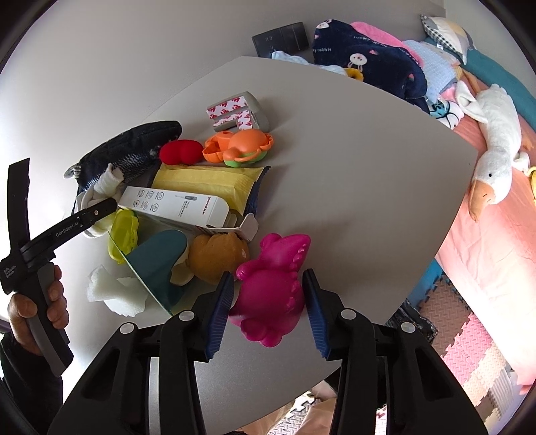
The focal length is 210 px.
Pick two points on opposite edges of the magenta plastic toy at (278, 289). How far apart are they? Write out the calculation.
Real size ~ 3.5 cm
Opposite edges: (241, 283), (303, 294)
Size in the image = sqrt((303 - 241)**2 + (294 - 283)**2) = 63 px
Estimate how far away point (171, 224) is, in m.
0.171
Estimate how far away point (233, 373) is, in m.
0.120
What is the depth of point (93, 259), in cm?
20.7
